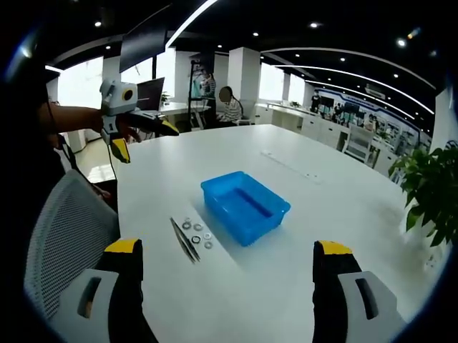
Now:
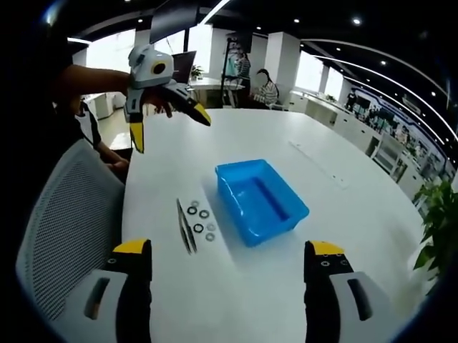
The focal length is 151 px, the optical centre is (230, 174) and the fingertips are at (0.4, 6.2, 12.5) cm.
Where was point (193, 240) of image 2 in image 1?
[194, 250]
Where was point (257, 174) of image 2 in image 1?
[238, 185]
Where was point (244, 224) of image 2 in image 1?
[235, 226]
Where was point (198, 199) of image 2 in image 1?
[190, 215]
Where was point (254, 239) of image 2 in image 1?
[247, 237]
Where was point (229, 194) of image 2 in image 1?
[217, 205]
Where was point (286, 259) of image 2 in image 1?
[278, 251]
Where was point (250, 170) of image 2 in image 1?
[231, 182]
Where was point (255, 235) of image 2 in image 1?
[248, 232]
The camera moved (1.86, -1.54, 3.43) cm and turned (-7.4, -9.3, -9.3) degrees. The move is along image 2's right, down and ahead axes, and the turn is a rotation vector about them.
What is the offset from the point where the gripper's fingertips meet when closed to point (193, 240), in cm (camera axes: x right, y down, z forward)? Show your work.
Match in image 1: (194, 250)
Lens distortion: too large to triangulate
Depth ~ 22.8 cm
Right of the camera ~ -6.1 cm
Down from the camera ~ 11.0 cm
From the fingertips = (right, down, depth) - fingertips = (-6.1, 11.0, 22.8) - (0.4, 6.2, 12.5) = (-6.5, 4.8, 10.3) cm
Between the fingers? no
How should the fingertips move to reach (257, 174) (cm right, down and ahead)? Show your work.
Match in image 1: (238, 185)
Lens distortion: small
Corrected for the turn = (238, 185) rotated by (7.4, 9.3, 9.3) degrees = (263, 169)
Parallax in x = 263 - 257 = 6 px, too small to triangulate
Depth ~ 35.7 cm
Right of the camera = (x - centre x) * depth / focal length = (257 - 230) * 35.7 / 151 = 6.4 cm
Down from the camera = (y - centre y) * depth / focal length = (174 - 174) * 35.7 / 151 = 0.0 cm
From the fingertips = (right, down, depth) - fingertips = (6.4, 0.0, 35.7) - (0.4, 6.2, 12.5) = (6.0, -6.2, 23.2) cm
Between the fingers? no
